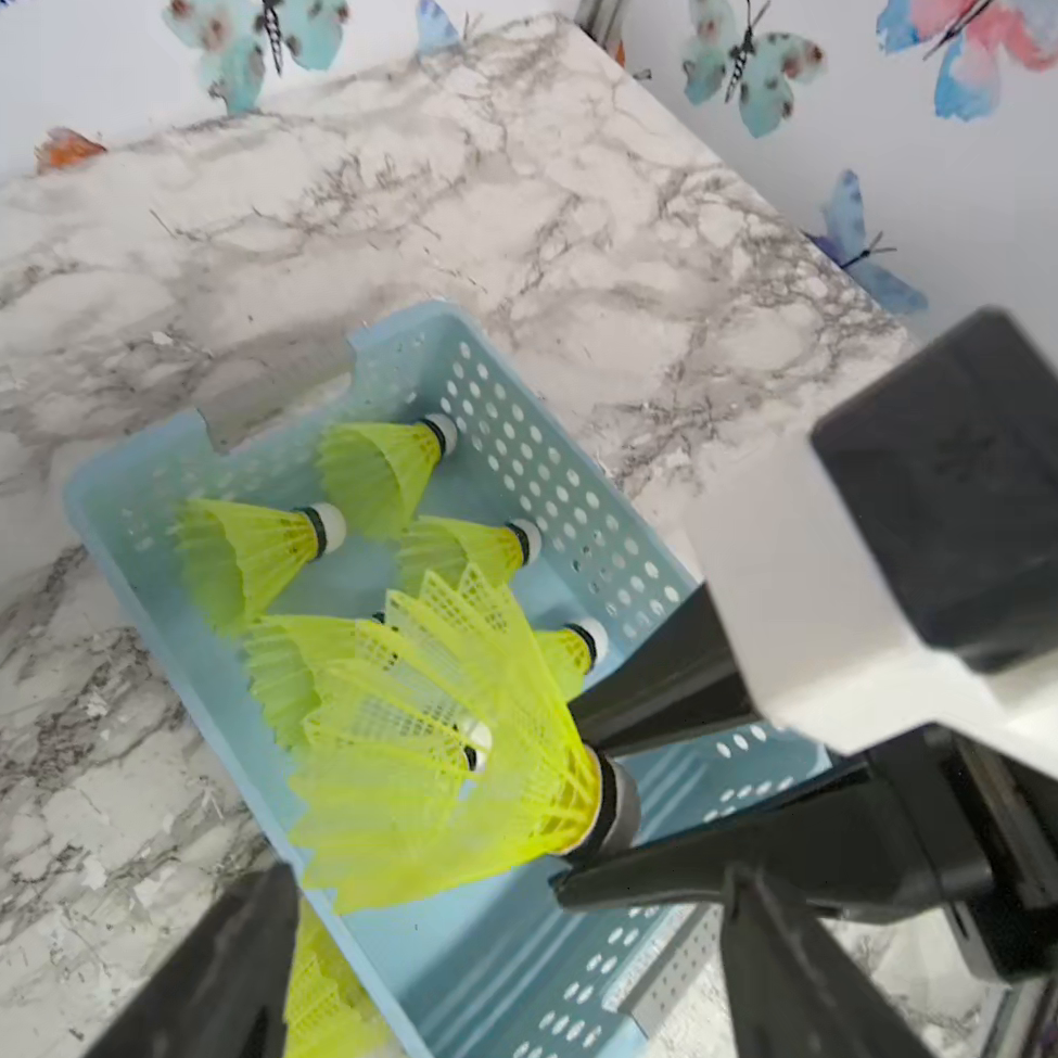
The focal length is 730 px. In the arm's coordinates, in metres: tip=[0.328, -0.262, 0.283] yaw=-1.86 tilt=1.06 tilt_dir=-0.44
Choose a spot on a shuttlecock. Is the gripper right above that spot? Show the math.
Shuttlecock: pixel (251, 549)
Spot straight below the gripper: (358, 956)
Gap right in the image ≈ -0.063 m
Gap up in the image ≈ 0.149 m
Image right, in the arm's axes = (cos(yaw), sin(yaw)) = (cos(-1.86), sin(-1.86)) = (-0.285, -0.958)
Image up, in the arm's axes = (-sin(yaw), cos(yaw)) = (0.958, -0.285)
Move = gap right · image right + gap up · image up = -0.063 · (-0.285, -0.958) + 0.149 · (0.958, -0.285) = (0.161, 0.018) m
Goal = tip + move = (0.328, -0.262) + (0.161, 0.018) = (0.489, -0.244) m
Distance to move = √(0.161² + 0.018²) = 0.162 m
Lined up (within 0.02 m)? 0.162 ≥ 0.02, so no
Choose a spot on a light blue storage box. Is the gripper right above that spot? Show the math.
Light blue storage box: pixel (519, 993)
Spot straight below the gripper: (358, 956)
Gap right in the image ≈ 0.079 m
Gap up in the image ≈ -0.011 m
Image right, in the arm's axes = (cos(yaw), sin(yaw)) = (cos(-1.86), sin(-1.86)) = (-0.285, -0.958)
Image up, in the arm's axes = (-sin(yaw), cos(yaw)) = (0.958, -0.285)
Move = gap right · image right + gap up · image up = 0.079 · (-0.285, -0.958) + (-0.011) · (0.958, -0.285) = (-0.033, -0.073) m
Goal = tip + move = (0.328, -0.262) + (-0.033, -0.073) = (0.295, -0.335) m
Distance to move = √((-0.033)² + (-0.073)²) = 0.080 m
Lined up (within 0.02 m)? 0.080 ≥ 0.02, so no
